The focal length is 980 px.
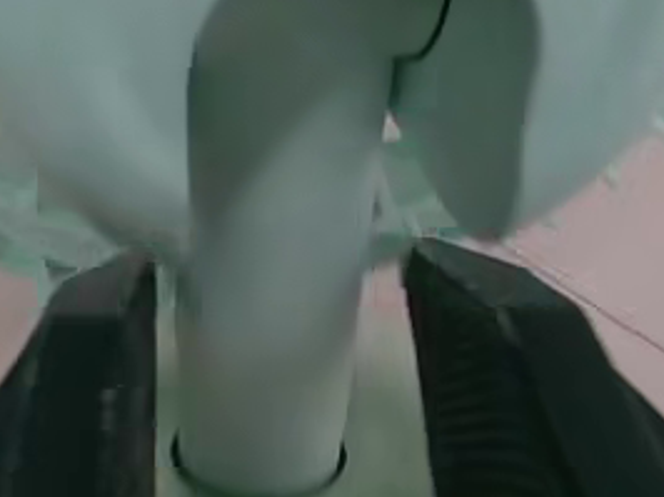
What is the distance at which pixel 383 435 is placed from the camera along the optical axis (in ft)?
0.373

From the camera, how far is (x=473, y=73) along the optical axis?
0.073m

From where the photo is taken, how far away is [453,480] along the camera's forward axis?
83 millimetres

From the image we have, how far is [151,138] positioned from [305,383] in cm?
4.1

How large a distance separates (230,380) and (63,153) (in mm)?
40

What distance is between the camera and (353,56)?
0.243 ft

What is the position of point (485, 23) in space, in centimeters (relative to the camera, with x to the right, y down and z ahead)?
(1.0, -1.5, 6.8)

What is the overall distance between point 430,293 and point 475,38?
0.077 feet

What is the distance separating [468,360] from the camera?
78mm

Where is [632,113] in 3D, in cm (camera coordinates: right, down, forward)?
(2.1, -1.0, 7.2)

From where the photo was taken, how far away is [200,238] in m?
0.084

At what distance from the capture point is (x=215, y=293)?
89 mm

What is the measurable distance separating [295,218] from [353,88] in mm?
13

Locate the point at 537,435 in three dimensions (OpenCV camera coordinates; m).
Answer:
(0.013, 0.012, 0.068)

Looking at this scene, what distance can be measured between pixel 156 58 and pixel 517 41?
24 millimetres

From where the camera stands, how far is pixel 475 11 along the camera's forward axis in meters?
0.068

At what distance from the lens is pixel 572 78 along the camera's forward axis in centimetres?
6.8
